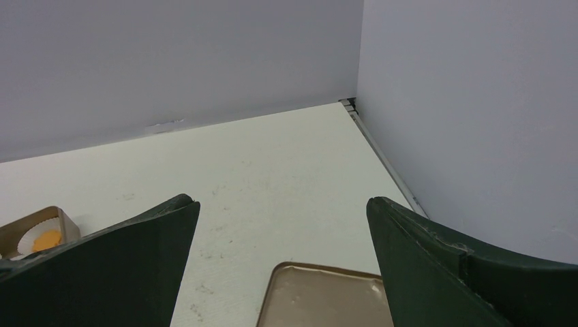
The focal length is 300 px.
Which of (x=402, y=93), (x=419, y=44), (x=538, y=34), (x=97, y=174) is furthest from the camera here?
(x=97, y=174)

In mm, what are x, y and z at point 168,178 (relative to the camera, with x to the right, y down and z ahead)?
(-245, 31, 611)

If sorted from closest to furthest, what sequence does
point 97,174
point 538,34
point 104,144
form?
point 538,34, point 97,174, point 104,144

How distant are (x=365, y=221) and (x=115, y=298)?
0.453 meters

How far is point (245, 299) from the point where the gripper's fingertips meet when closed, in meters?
0.318

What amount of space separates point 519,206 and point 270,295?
341 millimetres

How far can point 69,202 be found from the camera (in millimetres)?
584

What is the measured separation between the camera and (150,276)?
10.0 cm

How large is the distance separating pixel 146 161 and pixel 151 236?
62.0cm

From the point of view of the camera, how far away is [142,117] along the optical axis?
74.1cm

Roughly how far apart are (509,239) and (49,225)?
0.718 meters

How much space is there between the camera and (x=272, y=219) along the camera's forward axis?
0.513 metres

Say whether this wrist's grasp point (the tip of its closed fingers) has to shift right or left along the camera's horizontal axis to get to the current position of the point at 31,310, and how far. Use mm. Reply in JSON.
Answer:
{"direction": "left", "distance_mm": 46}

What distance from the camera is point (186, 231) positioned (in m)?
0.136

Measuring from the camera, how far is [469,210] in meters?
0.448

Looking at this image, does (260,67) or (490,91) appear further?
(260,67)

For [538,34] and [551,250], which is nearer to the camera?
[538,34]

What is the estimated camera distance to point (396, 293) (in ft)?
0.375

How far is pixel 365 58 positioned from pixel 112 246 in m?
0.719

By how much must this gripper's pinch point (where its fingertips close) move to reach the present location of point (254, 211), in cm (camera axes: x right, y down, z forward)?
(-5.4, 6.8, 37.9)

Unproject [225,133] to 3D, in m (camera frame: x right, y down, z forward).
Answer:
(-0.147, -0.072, 0.714)

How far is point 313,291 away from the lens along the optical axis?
41.2 centimetres

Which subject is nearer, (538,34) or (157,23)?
(538,34)

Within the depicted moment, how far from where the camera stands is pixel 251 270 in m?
0.444

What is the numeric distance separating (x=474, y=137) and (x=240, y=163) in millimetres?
421

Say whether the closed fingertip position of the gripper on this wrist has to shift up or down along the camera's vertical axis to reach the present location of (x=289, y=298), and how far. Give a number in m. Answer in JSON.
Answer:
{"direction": "down", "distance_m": 0.169}

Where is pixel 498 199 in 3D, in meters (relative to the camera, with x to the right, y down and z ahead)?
(0.284, 0.049, 0.393)
